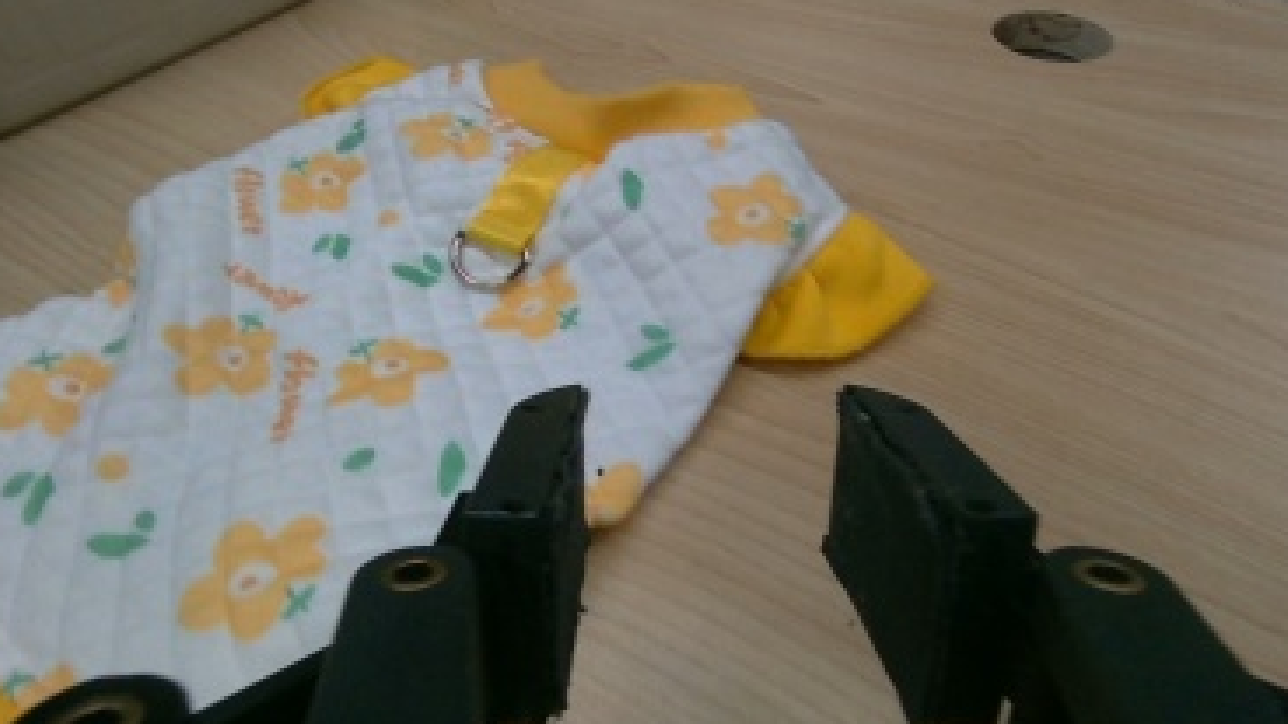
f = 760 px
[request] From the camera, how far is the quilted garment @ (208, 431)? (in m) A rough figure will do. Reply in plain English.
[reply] The quilted garment @ (208, 431) has a depth from the camera of 0.18 m.
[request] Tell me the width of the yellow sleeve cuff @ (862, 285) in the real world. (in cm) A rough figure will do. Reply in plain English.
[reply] For the yellow sleeve cuff @ (862, 285), the width is 3 cm.
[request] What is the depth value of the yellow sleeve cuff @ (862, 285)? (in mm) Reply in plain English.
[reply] The yellow sleeve cuff @ (862, 285) sits 209 mm from the camera.
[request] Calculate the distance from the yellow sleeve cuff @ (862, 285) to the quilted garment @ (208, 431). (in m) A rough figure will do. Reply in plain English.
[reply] The distance separating the yellow sleeve cuff @ (862, 285) and the quilted garment @ (208, 431) is roughly 0.17 m.
